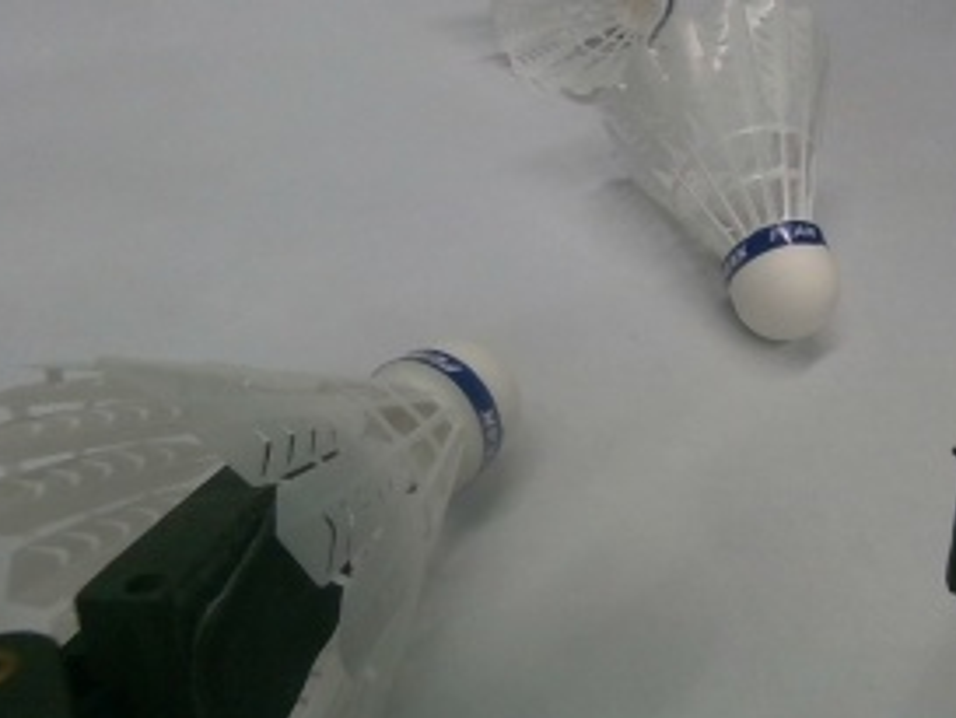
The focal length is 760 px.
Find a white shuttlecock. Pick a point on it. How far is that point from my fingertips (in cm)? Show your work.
Where the fingertips would meet: pixel (640, 470), depth: about 11.4 cm
White shuttlecock: pixel (712, 106), depth: about 18.9 cm
Forward = object depth - fingertip depth = 18.9 - 11.4 = 7.5 cm
Right of the fingertips: about 2.5 cm
Down from the fingertips: about -8.6 cm
Total distance = sqrt(forward^2 + right^2 + down^2) = sqrt(7.5^2 + 2.5^2 + (-8.6)^2) = 11.7 cm
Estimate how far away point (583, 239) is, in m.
0.210
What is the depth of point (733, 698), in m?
0.131
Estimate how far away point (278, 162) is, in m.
0.212
